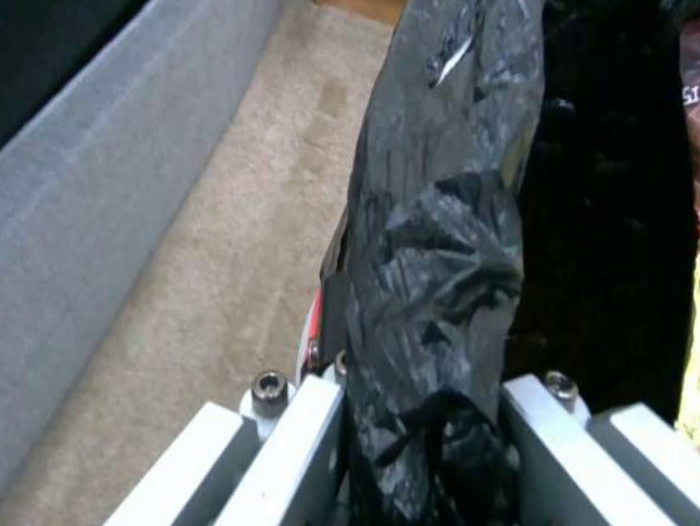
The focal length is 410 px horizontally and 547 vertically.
1. When you look at this photo, can you tell me which of the two, the spot at pixel (188, 241) or the spot at pixel (355, 370), is positioned farther away from the camera that took it?
The spot at pixel (188, 241), by depth.
2. What's the distance from my viewpoint to the spot at pixel (296, 493)? Roughly is fine.
0.07 m from the camera.
3. Depth reading at the spot at pixel (174, 79)? Roughly is fine.
It's about 0.47 m away.
4. Which is nearer to us in this shot, the spot at pixel (48, 414) or the spot at pixel (487, 243)?
Should be the spot at pixel (487, 243).
